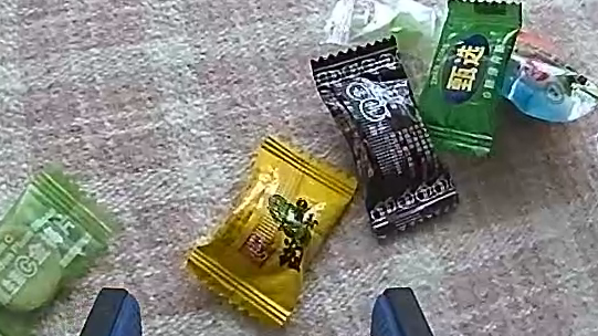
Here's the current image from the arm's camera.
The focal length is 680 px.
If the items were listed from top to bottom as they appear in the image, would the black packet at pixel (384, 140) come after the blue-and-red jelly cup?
yes
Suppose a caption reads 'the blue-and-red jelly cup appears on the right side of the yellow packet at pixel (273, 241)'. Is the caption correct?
yes
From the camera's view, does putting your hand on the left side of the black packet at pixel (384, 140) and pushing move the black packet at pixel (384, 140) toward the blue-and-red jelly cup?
yes
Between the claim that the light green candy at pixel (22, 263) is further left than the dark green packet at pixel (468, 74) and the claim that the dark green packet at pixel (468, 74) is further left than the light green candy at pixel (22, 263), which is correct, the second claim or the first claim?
the first claim
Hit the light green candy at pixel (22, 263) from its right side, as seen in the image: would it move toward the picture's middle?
no
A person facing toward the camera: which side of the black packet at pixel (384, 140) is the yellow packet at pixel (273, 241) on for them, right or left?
right
